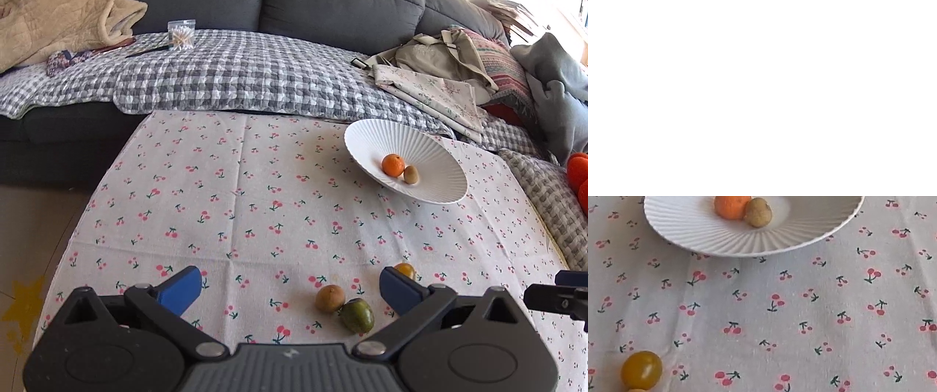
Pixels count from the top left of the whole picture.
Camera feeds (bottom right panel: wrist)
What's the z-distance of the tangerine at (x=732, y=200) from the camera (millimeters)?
384 mm.
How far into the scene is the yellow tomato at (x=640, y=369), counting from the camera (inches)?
11.3 in.
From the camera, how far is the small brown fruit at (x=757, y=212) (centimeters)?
37.7 cm.
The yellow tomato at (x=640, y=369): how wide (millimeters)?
30 mm.
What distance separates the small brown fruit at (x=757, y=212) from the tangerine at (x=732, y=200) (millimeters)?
28 mm.
